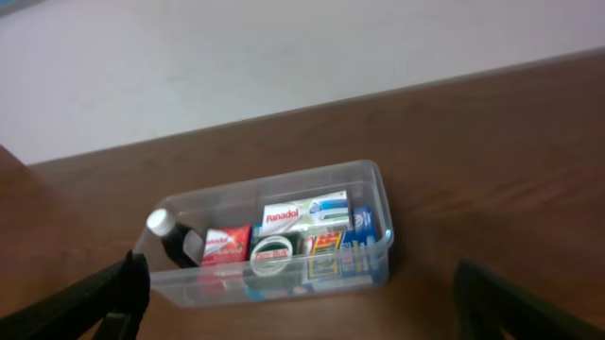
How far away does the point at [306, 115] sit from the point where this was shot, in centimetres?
69.3

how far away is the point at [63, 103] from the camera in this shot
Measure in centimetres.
76.8

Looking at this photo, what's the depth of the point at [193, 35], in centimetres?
61.8

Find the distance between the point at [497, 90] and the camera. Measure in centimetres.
57.1

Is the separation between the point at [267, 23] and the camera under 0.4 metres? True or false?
False

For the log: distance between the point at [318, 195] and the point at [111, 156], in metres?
0.672

